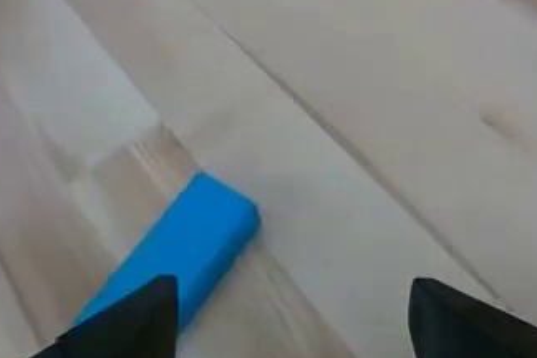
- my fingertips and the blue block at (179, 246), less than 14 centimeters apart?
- yes
